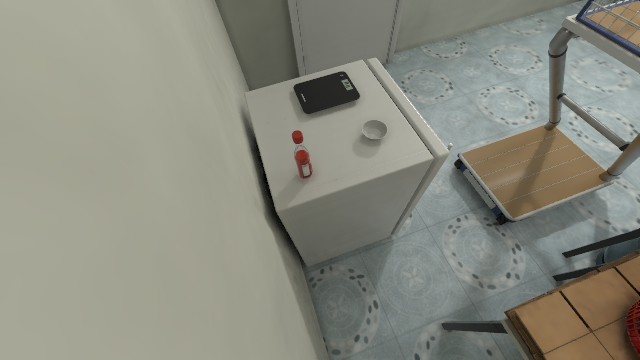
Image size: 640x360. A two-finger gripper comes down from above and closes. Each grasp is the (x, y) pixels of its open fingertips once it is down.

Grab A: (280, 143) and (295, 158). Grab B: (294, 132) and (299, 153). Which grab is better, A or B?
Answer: B

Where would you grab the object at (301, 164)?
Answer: [[287, 150], [310, 136]]

